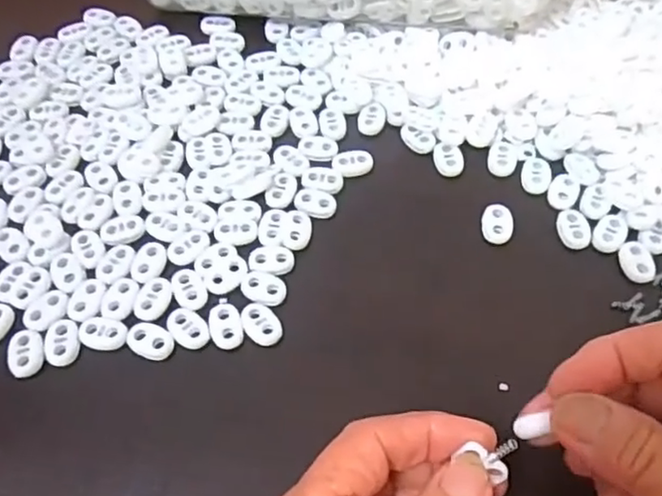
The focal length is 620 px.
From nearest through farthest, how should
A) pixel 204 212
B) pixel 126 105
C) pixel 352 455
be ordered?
pixel 352 455 → pixel 204 212 → pixel 126 105

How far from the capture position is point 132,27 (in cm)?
40.7

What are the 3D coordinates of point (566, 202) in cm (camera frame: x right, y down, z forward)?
(12.4, -2.4, 33.0)

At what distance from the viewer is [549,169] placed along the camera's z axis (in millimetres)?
340

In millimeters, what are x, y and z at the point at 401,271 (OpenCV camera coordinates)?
(36, 12, 319)

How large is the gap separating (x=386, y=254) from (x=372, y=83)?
0.362 ft

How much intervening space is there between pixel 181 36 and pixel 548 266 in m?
0.27

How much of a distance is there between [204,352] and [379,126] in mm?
164

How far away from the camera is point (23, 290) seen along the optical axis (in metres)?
0.30

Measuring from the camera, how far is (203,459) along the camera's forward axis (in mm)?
264

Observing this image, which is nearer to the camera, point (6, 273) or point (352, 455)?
point (352, 455)

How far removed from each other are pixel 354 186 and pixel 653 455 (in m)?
0.20

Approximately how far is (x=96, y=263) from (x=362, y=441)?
0.18m

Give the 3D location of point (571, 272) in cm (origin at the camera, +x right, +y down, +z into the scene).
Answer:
(12.1, 1.2, 31.5)

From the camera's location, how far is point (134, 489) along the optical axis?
0.26 meters

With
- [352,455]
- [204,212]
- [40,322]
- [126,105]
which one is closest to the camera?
[352,455]

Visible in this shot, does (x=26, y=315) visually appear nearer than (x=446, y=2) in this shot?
Yes

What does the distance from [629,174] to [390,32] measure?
0.16 meters

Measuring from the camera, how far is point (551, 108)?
34.7 centimetres

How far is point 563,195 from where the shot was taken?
332 mm

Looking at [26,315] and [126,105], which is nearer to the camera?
[26,315]

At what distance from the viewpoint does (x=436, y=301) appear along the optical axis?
0.31 m

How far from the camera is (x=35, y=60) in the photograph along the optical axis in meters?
0.39
